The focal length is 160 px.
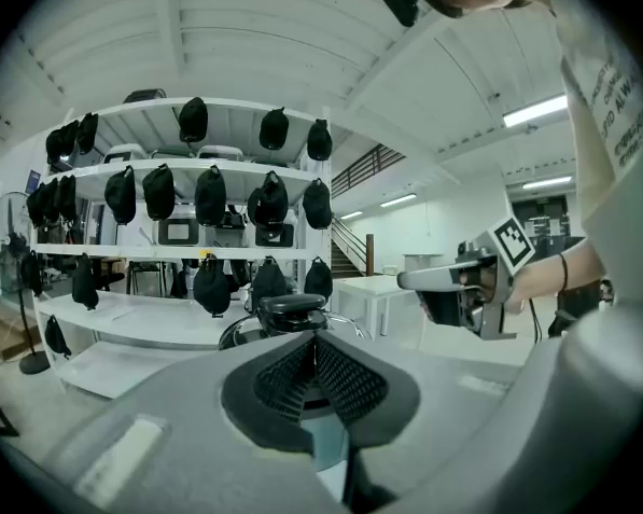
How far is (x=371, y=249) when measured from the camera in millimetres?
4134

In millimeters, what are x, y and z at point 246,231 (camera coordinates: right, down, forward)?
(-454, -155, 916)

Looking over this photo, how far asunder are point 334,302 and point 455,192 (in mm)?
3933

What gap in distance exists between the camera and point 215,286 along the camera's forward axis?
58.3cm

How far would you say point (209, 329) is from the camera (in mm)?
686

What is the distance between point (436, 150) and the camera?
230.6cm

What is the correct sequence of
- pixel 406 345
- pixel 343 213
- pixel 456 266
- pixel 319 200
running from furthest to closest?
pixel 343 213 → pixel 406 345 → pixel 319 200 → pixel 456 266

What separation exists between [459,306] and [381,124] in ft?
8.482

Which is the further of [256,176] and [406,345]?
[406,345]

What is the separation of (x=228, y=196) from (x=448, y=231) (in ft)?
14.140

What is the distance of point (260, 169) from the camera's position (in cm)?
70.7

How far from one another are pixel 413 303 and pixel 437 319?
3334mm

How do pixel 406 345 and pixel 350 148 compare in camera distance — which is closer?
pixel 406 345

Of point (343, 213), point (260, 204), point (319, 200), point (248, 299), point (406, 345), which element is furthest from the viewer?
point (343, 213)

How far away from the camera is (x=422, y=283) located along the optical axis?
17.5 centimetres

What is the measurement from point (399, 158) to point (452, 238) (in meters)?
2.200

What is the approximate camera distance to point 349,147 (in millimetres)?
3763

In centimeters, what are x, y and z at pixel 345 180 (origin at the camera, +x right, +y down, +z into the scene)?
(79.7, -252.7, 504.3)

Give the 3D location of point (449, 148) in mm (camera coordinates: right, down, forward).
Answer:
(2315, -1917, 2149)

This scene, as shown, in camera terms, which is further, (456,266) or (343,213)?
(343,213)

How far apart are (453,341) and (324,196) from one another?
214.8 cm

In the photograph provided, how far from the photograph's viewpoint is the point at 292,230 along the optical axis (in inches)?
38.84

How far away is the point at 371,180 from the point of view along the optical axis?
4031 millimetres
